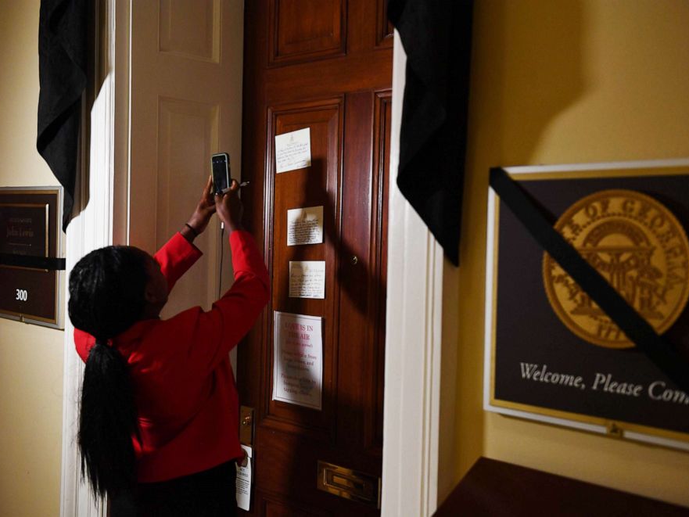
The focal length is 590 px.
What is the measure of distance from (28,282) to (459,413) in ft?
5.41

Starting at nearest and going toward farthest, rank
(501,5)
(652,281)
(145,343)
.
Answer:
(652,281) → (501,5) → (145,343)

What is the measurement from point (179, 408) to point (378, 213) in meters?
0.68

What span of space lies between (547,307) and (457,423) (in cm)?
31

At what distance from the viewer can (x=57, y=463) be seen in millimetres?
2059

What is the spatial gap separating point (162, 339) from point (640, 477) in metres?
0.98

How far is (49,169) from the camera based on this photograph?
2.01 m

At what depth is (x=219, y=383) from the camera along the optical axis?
1477 millimetres

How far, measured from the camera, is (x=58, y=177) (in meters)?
1.75

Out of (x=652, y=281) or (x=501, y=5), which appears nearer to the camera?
(x=652, y=281)

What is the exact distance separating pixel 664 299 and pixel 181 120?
4.56 ft

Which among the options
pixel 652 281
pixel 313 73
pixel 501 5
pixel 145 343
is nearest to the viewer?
pixel 652 281

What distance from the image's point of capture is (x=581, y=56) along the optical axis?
103 cm

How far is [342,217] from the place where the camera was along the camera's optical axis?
1.62m

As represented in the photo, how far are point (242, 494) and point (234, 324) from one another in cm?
74

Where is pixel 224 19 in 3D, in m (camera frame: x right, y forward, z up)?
(-0.36, 1.78, 0.71)

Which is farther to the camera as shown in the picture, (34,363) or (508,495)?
(34,363)

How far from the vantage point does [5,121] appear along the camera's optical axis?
221 cm

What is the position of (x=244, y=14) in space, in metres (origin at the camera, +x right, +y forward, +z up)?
(-0.31, 1.84, 0.75)

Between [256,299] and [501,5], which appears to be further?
[256,299]

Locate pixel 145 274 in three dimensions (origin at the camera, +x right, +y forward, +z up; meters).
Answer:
(-0.46, 1.38, -0.04)

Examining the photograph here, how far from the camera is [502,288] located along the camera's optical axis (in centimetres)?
108

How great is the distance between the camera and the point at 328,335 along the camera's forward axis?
1.65 m
